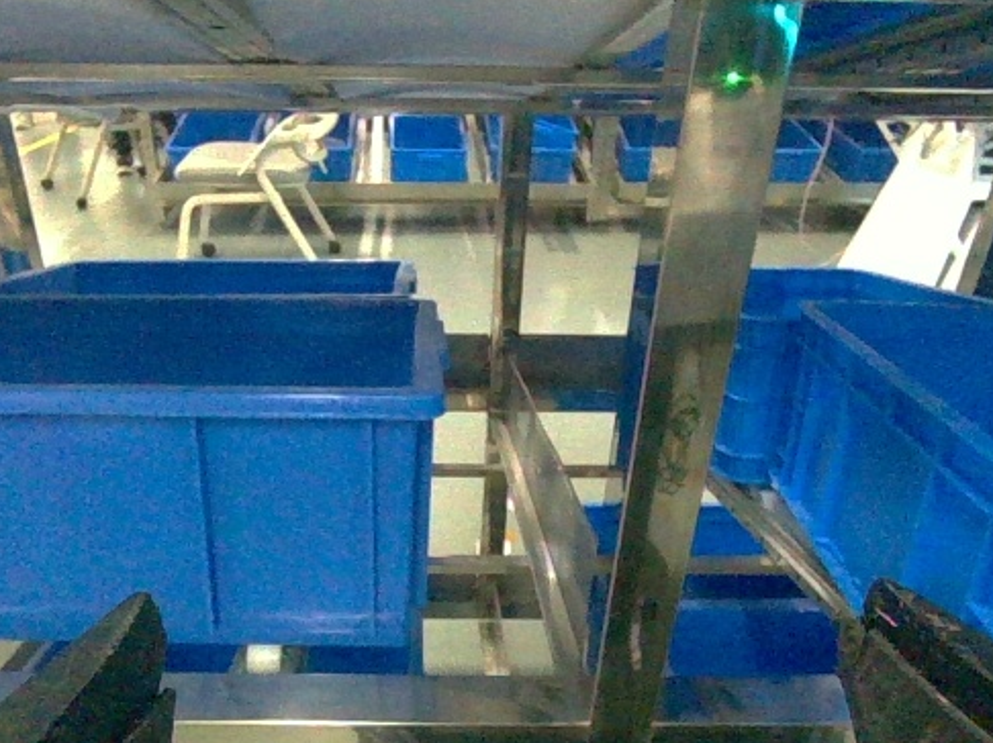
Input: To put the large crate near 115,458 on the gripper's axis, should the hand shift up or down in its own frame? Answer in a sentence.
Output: In the gripper frame, pointing straight at the large crate near 115,458 requires the gripper to move down.
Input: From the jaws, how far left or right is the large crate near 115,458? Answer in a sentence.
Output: The TCP must translate sideways to align with the large crate near 115,458, by 18.9 centimetres left.
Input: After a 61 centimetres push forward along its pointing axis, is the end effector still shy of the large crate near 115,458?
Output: no
